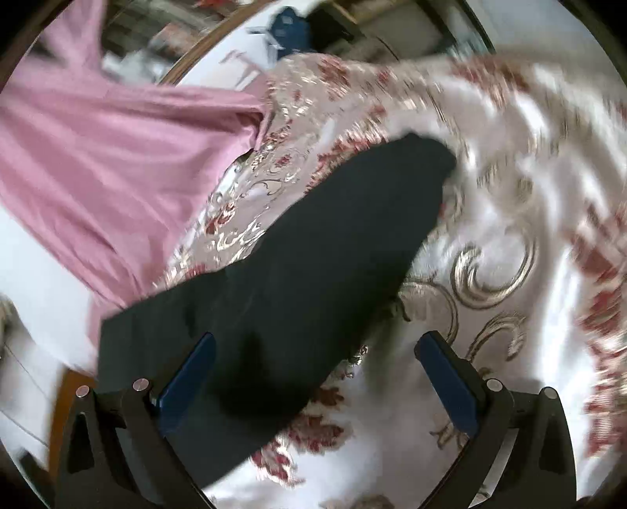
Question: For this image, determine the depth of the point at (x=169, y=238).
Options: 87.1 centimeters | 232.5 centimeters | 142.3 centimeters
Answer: 87.1 centimeters

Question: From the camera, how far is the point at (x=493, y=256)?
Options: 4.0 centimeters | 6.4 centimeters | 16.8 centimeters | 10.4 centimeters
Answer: 10.4 centimeters

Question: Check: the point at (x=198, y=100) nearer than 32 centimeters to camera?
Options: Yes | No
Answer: No

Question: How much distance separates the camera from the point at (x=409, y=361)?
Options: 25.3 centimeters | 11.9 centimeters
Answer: 11.9 centimeters

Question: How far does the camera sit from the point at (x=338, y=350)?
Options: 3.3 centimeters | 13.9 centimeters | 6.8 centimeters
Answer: 13.9 centimeters

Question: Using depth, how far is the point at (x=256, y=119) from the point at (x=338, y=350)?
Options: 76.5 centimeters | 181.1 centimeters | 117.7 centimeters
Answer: 76.5 centimeters

